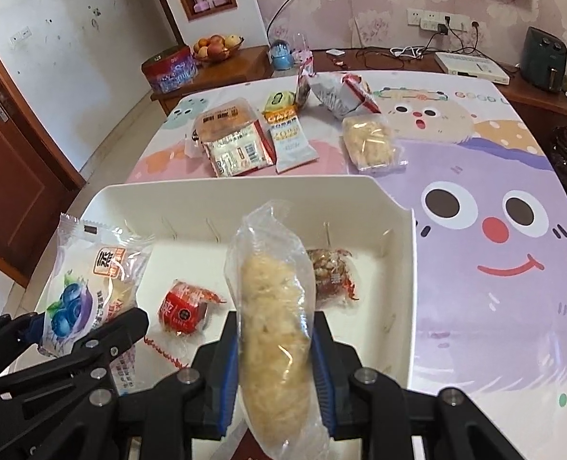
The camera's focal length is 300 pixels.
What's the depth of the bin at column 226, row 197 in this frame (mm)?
Its depth is about 255 mm.

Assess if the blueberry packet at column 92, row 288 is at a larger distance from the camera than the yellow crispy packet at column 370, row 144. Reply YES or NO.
NO

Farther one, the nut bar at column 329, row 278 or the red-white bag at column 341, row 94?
The red-white bag is the farther one.

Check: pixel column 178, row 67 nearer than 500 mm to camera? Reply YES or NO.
NO

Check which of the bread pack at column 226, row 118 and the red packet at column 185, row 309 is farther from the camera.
The bread pack, by depth.

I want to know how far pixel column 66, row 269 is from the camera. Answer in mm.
Around 137 mm.

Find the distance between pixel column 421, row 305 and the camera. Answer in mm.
Maybe 226 mm.

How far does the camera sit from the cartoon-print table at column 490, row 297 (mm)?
Estimated at 211 mm.

